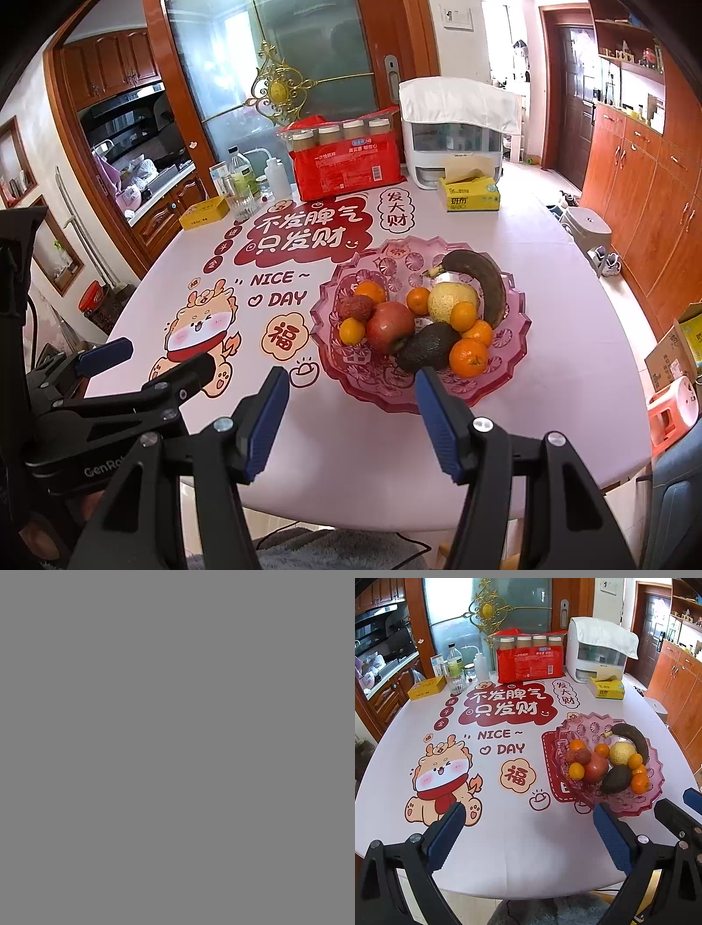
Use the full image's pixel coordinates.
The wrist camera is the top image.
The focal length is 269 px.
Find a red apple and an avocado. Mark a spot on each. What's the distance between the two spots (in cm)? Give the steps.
Red apple: at (390, 326), depth ~ 31.8 cm
Avocado: at (428, 346), depth ~ 29.9 cm
Gap in the image plane ~ 4.8 cm
Depth gap = 31.8 - 29.9 = 1.9 cm
Straight-line distance = sqrt(gap in the image plane**2 + depth gap**2) = sqrt(4.8**2 + 1.9**2) = 5.2 cm
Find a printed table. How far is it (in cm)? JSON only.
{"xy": [548, 245], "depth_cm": 44.3}
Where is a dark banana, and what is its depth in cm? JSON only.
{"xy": [487, 285], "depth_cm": 31.9}
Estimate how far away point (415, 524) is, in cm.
21.0
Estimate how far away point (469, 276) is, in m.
0.375
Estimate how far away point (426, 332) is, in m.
0.311
